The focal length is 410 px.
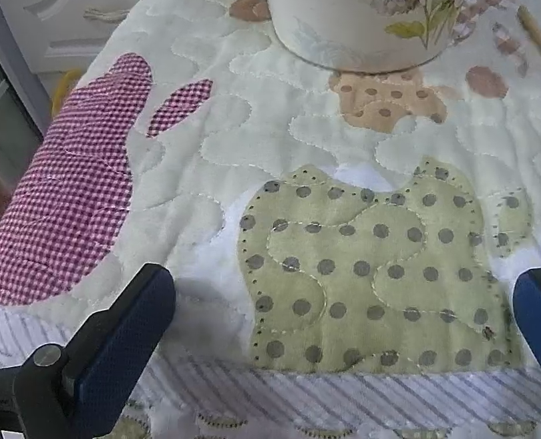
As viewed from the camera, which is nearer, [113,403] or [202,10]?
[113,403]

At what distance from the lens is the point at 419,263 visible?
11.7cm

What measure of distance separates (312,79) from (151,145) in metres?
0.071

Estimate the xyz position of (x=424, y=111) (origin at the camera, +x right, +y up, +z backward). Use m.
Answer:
(0.059, 0.041, -0.147)

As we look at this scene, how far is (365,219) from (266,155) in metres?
0.042

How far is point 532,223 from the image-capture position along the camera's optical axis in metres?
0.117

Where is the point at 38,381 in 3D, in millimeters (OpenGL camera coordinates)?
(-47, -33, -68)

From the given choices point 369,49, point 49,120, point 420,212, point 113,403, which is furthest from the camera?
point 49,120

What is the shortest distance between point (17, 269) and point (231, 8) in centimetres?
16.5

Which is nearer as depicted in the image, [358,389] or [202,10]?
[358,389]

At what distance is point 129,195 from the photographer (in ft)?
0.465

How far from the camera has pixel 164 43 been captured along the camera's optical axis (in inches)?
7.39

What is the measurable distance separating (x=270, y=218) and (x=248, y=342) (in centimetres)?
4.0

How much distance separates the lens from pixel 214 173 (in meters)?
0.142

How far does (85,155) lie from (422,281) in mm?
133

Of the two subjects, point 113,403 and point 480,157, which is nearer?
point 113,403

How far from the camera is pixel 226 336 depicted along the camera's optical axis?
0.371 ft

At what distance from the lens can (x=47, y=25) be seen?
1.560 ft

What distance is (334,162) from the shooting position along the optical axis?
139mm

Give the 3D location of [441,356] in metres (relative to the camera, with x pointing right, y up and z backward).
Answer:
(0.045, -0.039, -0.101)

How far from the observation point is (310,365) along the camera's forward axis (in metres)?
0.106

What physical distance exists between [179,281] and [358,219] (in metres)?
0.058

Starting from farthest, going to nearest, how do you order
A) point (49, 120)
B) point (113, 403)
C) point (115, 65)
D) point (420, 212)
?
1. point (49, 120)
2. point (115, 65)
3. point (420, 212)
4. point (113, 403)
